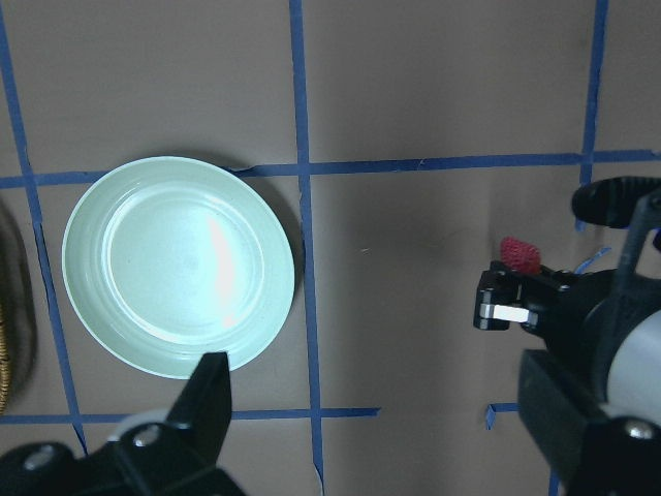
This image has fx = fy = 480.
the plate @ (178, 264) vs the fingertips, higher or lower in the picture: higher
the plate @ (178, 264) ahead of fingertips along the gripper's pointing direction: 26.2 centimetres
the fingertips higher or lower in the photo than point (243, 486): higher
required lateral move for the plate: left
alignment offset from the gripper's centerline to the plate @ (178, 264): left by 15.9 centimetres; down by 3.2 centimetres
